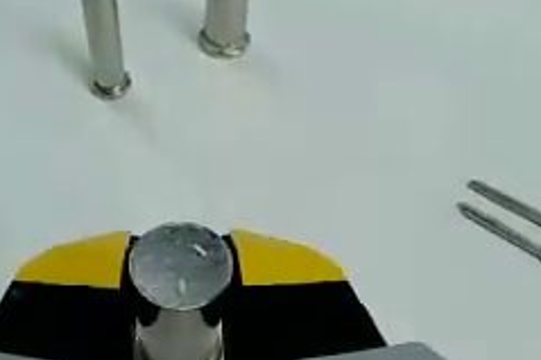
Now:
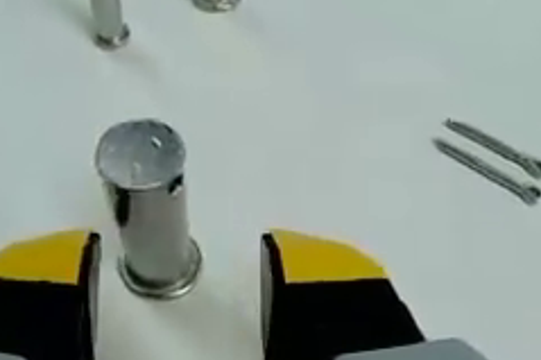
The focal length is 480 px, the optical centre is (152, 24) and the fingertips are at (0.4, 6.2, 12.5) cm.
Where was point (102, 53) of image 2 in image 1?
[100, 102]
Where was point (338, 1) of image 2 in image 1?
[352, 44]
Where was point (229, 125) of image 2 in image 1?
[238, 181]
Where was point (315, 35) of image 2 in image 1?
[329, 83]
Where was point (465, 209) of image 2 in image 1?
[486, 272]
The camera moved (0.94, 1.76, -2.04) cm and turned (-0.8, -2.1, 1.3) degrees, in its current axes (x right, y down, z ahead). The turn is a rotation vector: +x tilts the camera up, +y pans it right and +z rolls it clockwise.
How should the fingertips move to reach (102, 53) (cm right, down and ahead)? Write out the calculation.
In image 1: (100, 102)
Lens distortion: small
With the camera's turn undone = (100, 102) rotated by (0.8, 2.1, -1.3) degrees = (120, 96)
Shift in y = 96 - 53 = 43 px
Pixels from centre = 96 - 24 = 72 px
Depth = (focal length × move down - pixels from centre × move ahead) / shift = (480 × 1.76 - 72 × (-2.04)) / 43 = (844.8 - (-146.88)) / 43 = 991.68 / 43 = 23.1 cm
Right of the camera = (x - centre x) × depth / focal length = (102 - 152) × 23.1 / 480 = -2.4 cm
Down from the camera = (y - centre y) × depth / focal length = (53 - 24) × 23.1 / 480 = 1.4 cm
From the fingertips = (right, down, depth) - fingertips = (-2.4, 1.4, 23.1) - (0.4, 6.2, 12.5) = (-2.8, -4.8, 10.6) cm
Would closing now pinch that exact spot? no
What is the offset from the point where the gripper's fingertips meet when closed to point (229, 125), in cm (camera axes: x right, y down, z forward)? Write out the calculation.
In image 1: (238, 181)
Lens distortion: too large to triangulate
Estimated depth ≈ 18.5 cm
Right of the camera = (x - centre x) × depth / focal length = (229 - 152) × 18.5 / 480 = 3.0 cm
Down from the camera = (y - centre y) × depth / focal length = (125 - 24) × 18.5 / 480 = 3.9 cm
From the fingertips = (right, down, depth) - fingertips = (3.0, 3.9, 18.5) - (0.4, 6.2, 12.5) = (2.6, -2.3, 6.0) cm
Would closing now pinch that exact spot? no
